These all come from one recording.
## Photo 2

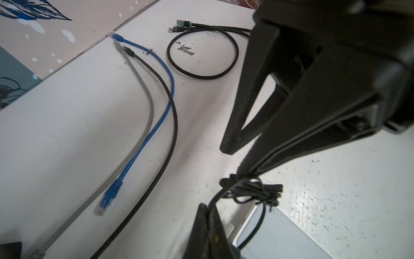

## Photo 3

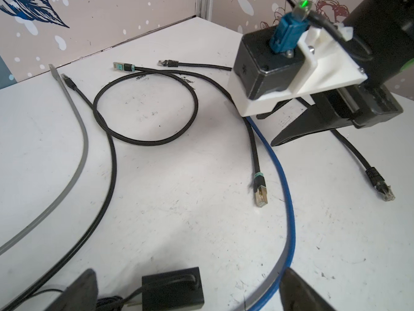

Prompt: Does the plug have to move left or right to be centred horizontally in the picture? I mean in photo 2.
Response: Right.

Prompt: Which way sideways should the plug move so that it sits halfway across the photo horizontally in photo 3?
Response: Left.

